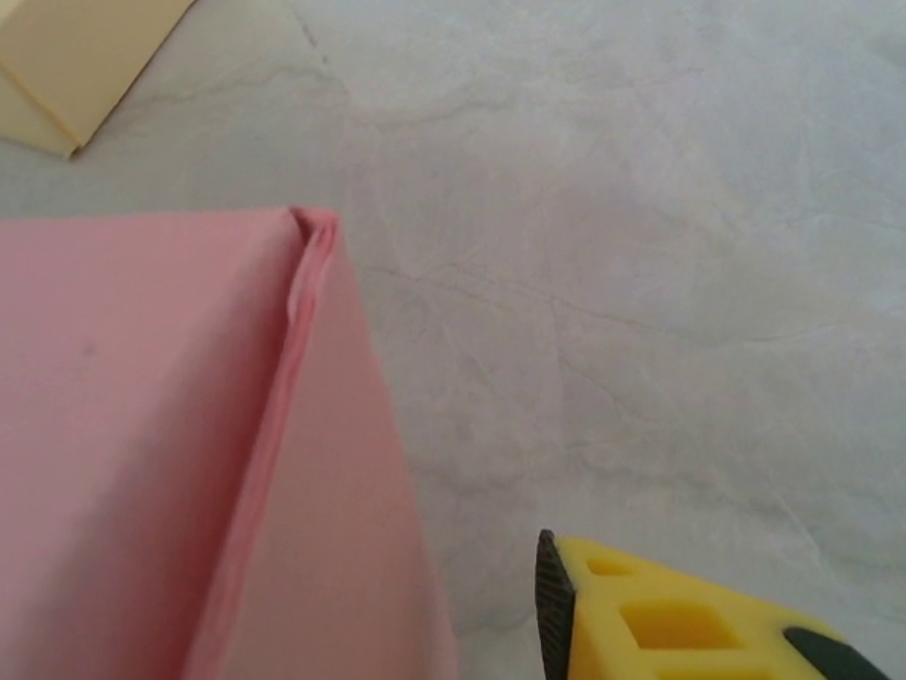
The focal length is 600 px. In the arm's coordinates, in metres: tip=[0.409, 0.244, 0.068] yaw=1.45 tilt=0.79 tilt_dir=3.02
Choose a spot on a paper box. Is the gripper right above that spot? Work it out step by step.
Paper box: at (67, 43)
Where the gripper would land: (465, 561)
Offset right in the picture: about -0.107 m
Offset up in the picture: about 0.133 m
Picture right, in the arm's axes = (cos(yaw), sin(yaw)) = (cos(1.45), sin(1.45)) = (0.121, 0.993)
Picture up, in the arm's axes = (-sin(yaw), cos(yaw)) = (-0.993, 0.121)
Move = offset right * picture right + offset up * picture up = -0.107 * (0.121, 0.993) + 0.133 * (-0.993, 0.121) = (-0.145, -0.090) m
Goal = tip + move = (0.409, 0.244) + (-0.145, -0.090) = (0.264, 0.154) m
Length of the move = sqrt((-0.145)^2 + (-0.090)^2) = 0.171 m
Lined up (within 0.02 m)? 0.171 >= 0.02, so no
